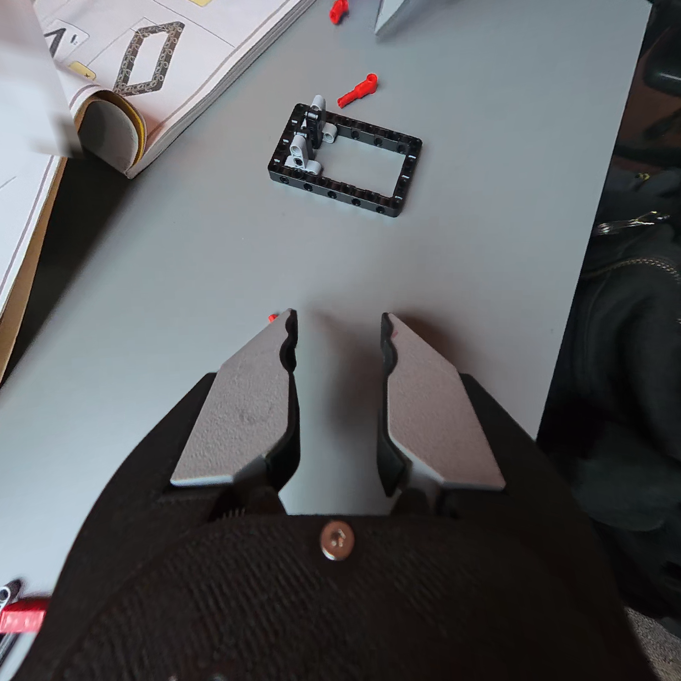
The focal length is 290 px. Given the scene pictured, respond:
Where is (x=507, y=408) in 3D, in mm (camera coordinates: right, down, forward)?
(94, 38, 161)

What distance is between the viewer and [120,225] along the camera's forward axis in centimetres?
17.7

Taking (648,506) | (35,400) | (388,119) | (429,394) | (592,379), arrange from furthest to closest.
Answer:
(388,119) > (592,379) > (35,400) > (648,506) > (429,394)

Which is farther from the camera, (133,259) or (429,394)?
(133,259)

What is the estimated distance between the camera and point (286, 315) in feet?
0.408

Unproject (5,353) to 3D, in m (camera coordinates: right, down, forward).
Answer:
(-0.178, 0.007, 0.152)

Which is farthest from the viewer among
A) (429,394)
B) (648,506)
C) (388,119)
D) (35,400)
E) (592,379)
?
(388,119)

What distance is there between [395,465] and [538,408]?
13.3 cm

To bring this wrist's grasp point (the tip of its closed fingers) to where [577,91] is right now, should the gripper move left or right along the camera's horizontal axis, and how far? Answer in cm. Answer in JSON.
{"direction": "right", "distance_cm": 17.1}

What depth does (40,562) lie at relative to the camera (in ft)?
0.459

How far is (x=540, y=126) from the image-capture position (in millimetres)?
200

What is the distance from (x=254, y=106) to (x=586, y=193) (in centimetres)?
23.3

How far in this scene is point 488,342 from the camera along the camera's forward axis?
16.9 cm

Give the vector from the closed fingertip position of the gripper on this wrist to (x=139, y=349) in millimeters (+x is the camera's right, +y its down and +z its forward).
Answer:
(-114, 20, 10)

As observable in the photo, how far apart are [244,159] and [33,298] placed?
0.495 feet

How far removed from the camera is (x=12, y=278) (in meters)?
0.141

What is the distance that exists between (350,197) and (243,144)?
8.4 centimetres

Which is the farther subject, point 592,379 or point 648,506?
point 592,379

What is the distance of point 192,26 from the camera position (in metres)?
0.203

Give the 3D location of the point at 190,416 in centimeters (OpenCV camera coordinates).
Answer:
(-4.1, 2.1, 7.8)

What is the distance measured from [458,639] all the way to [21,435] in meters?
0.216

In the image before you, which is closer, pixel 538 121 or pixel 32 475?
pixel 32 475

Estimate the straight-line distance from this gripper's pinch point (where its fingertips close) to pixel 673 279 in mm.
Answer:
192

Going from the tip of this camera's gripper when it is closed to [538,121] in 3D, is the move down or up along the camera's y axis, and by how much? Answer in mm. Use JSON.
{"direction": "up", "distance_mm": 139}

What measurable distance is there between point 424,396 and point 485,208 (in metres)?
0.160

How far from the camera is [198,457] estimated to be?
6.7cm

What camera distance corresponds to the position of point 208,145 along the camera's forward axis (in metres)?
0.191
